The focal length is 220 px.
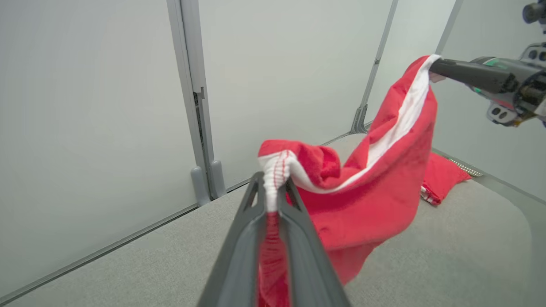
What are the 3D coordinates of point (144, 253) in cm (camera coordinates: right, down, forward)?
(-21.4, 16.8, 35.3)

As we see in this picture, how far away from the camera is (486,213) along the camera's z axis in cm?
46.3

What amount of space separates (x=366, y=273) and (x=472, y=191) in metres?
0.427

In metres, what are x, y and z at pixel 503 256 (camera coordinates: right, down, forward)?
(0.441, 0.196, 0.371)

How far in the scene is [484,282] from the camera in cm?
32.8

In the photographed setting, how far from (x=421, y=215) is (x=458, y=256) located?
0.324ft

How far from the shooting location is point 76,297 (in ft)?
0.944

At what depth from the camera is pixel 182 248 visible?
1.181ft

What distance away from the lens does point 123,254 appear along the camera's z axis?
0.351m

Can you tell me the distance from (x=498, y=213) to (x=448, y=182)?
0.395ft

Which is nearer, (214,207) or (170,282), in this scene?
(170,282)

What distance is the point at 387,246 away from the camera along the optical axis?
0.382 m

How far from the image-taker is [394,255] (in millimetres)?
368

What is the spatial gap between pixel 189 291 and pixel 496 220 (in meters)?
0.640

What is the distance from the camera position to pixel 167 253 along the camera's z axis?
35.2cm

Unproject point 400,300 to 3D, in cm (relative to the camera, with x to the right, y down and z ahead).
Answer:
(19.3, 22.2, 30.4)

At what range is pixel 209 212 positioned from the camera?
1.429ft

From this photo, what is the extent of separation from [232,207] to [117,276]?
0.215 meters

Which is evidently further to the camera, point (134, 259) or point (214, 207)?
point (214, 207)

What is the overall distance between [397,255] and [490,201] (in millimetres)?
347
